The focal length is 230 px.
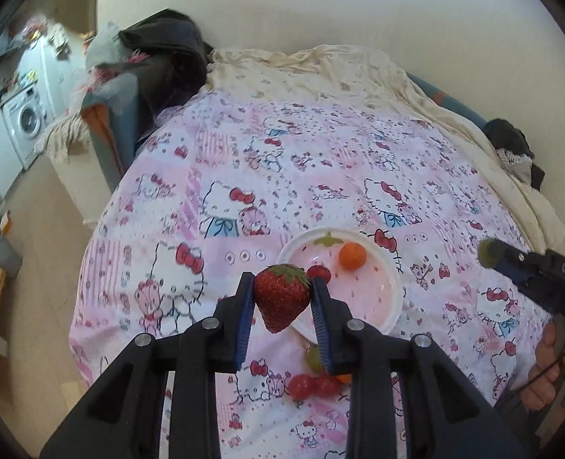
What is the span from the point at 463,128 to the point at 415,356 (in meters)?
1.099

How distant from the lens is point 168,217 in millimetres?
315

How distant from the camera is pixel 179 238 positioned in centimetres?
30.0

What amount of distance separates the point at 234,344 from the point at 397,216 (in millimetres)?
434

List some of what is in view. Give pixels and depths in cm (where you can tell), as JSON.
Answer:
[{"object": "cream blanket", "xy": [317, 72], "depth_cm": 109.1}, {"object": "washing machine", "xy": [26, 120]}, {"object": "pink Hello Kitty bedspread", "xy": [317, 172], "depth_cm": 48.4}, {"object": "white bowl", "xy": [391, 279], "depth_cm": 32.6}, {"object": "red strawberry", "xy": [281, 301], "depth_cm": 10.4}, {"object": "red fruit", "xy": [319, 273]}]

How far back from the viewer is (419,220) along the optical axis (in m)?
0.414

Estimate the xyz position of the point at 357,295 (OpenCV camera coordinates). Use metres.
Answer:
(0.114, 0.102, 0.324)

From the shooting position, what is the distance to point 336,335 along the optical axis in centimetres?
7.5

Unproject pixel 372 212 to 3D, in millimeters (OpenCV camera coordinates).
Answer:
(171, -32, 408)

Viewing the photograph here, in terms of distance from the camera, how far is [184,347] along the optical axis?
0.063 metres

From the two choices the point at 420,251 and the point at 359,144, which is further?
the point at 359,144

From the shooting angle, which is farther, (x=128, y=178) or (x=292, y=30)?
(x=292, y=30)

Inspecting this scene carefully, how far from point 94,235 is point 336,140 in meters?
0.587

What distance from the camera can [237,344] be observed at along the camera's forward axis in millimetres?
71

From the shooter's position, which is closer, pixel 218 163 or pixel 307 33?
pixel 218 163

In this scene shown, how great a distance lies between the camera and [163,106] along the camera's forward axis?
66.2 centimetres

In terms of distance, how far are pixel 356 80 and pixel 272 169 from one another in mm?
1060

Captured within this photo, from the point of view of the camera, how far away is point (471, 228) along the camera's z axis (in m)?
0.420
